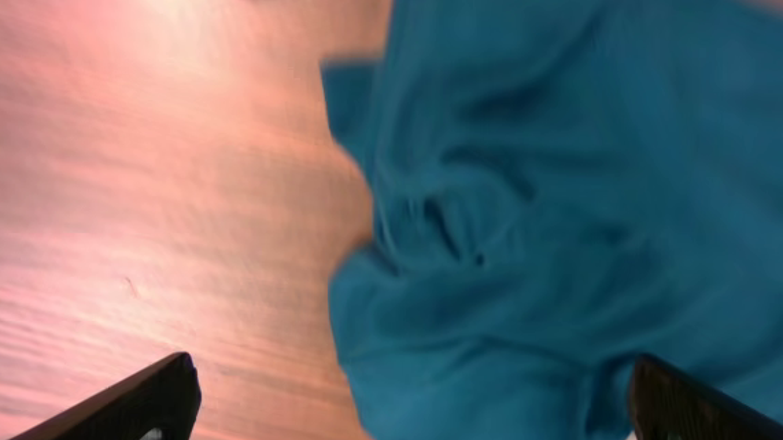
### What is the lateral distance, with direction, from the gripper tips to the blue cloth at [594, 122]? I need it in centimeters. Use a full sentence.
Centering the tool tip on the blue cloth calls for a sideways translation of 10.7 cm to the right.

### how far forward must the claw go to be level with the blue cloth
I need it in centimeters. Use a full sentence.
In the gripper's forward direction, the gap from the tips to the blue cloth measures 19.4 cm.

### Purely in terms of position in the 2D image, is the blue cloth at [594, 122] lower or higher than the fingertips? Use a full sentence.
The blue cloth at [594, 122] is higher in the 2D image.

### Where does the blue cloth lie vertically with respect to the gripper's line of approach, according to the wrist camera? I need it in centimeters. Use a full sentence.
For the arm to point straight at the blue cloth, its up/down shift in the gripper's own frame is 0.6 cm up.

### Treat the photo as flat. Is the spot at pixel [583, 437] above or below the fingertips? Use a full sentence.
The spot at pixel [583, 437] appears below the fingertips in the photo.

